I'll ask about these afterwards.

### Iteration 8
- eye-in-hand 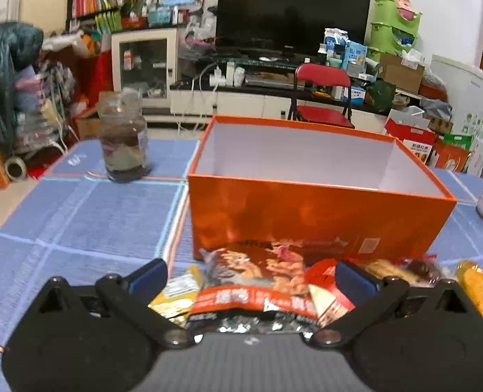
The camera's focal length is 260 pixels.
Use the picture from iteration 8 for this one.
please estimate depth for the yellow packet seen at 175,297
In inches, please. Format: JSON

{"value_in": 7.4}


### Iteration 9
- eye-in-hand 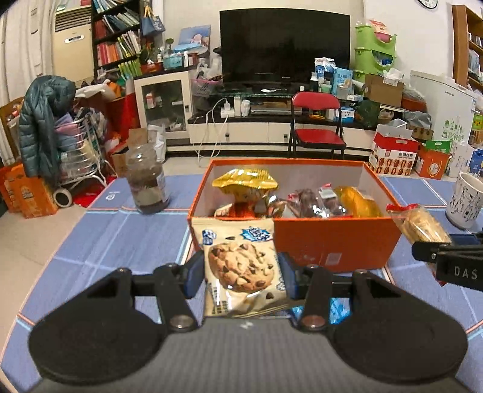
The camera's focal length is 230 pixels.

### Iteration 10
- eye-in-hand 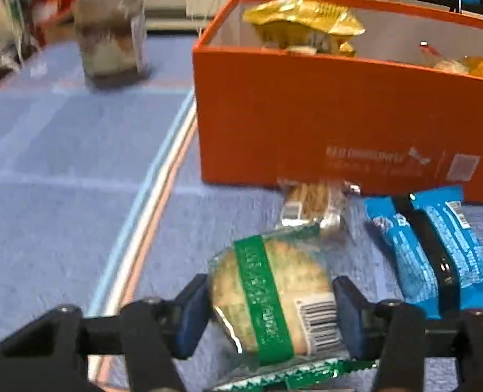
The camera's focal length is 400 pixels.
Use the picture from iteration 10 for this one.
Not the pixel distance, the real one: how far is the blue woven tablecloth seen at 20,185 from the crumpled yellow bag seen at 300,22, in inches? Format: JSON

{"value_in": 10.6}

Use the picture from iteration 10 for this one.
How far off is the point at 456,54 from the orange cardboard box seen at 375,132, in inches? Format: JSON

{"value_in": 7.8}

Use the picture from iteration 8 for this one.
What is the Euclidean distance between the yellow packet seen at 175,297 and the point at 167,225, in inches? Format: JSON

{"value_in": 5.5}

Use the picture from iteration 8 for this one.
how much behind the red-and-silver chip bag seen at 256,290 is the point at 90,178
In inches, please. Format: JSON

{"value_in": 9.4}

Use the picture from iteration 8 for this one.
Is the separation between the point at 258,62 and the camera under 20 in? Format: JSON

{"value": false}

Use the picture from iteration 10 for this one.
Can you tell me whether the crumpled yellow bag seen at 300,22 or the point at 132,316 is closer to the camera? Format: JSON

{"value": "point at 132,316"}

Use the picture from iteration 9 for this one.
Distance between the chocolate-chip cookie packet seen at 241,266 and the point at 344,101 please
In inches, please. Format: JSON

{"value_in": 63.8}

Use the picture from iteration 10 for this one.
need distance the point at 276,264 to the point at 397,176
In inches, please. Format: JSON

{"value_in": 5.9}

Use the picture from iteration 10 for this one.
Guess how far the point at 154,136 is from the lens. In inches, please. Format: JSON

{"value_in": 13.6}

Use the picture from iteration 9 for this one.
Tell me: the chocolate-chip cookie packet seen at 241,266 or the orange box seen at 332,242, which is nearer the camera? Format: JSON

{"value": "chocolate-chip cookie packet"}

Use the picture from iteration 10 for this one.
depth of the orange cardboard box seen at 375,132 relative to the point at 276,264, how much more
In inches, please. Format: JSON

{"value_in": 3.6}

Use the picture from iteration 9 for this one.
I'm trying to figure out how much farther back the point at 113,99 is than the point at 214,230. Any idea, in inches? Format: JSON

{"value_in": 47.0}

